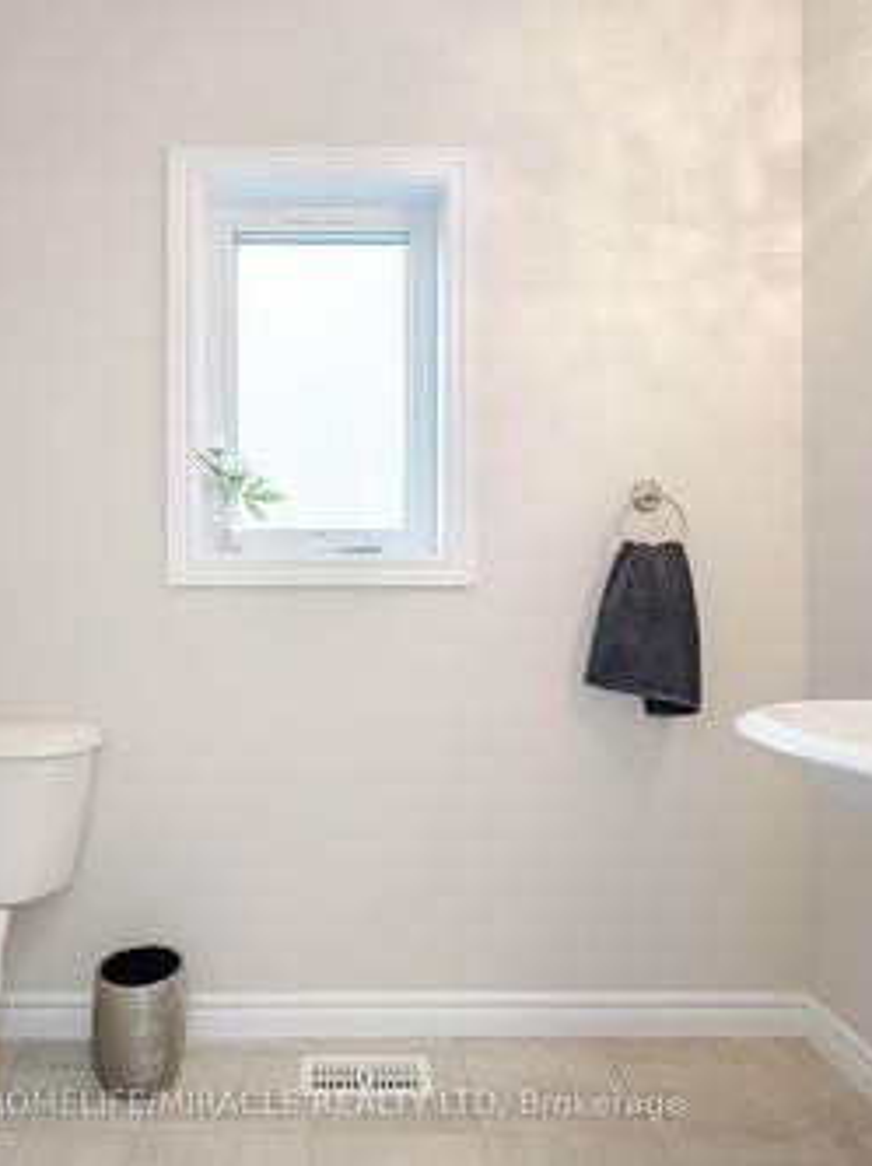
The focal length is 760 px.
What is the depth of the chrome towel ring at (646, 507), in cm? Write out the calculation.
Opposite edges: (614, 521), (687, 520)
True size ≈ 16.0 cm
Size in the image = √((687 - 614)² + (521 - 520)²) = 73 px
Distance = focal length · true size / size in the image = 760 · 16.0 / 73 = 166.6 cm
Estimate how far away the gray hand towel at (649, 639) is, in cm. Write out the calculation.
Opposite edges: (646, 541), (647, 713)
True size ≈ 36.0 cm
Size in the image = √((647 - 646)² + (713 - 541)²) = 172 px
Distance = focal length · true size / size in the image = 760 · 36.0 / 172 = 159.1 cm
